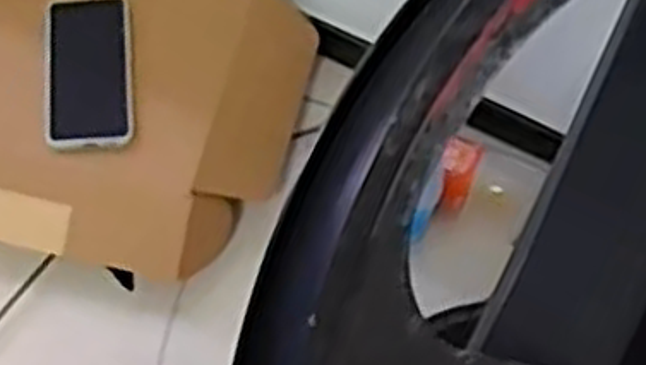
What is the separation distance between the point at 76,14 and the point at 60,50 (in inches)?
1.82

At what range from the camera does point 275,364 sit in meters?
0.277

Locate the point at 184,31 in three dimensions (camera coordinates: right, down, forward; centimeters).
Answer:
(-13.0, -14.2, 107.1)

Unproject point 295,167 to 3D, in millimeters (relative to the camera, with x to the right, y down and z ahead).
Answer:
(-26, -15, 1097)

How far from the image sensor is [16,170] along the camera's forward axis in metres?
1.022

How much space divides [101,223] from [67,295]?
7.5cm

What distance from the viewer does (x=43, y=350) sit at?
3.344 ft

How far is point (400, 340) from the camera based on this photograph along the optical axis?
302mm

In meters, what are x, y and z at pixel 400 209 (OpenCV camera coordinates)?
(0.020, 0.007, 0.300)

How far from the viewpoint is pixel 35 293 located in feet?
3.409

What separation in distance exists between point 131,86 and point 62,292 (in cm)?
20.0

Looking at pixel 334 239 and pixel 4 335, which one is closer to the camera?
pixel 334 239

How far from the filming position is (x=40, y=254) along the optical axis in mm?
1046

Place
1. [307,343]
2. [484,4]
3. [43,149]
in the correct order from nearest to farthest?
1. [307,343]
2. [484,4]
3. [43,149]

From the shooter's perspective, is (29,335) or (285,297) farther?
(29,335)

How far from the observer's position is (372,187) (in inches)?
10.95

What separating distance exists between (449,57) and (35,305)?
813mm

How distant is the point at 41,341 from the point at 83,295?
5.6 cm

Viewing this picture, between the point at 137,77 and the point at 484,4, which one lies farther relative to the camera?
the point at 137,77

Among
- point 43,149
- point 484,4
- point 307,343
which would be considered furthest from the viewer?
point 43,149

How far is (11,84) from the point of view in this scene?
1.042m

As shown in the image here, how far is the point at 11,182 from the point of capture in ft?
3.365

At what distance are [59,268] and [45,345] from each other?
0.239 ft
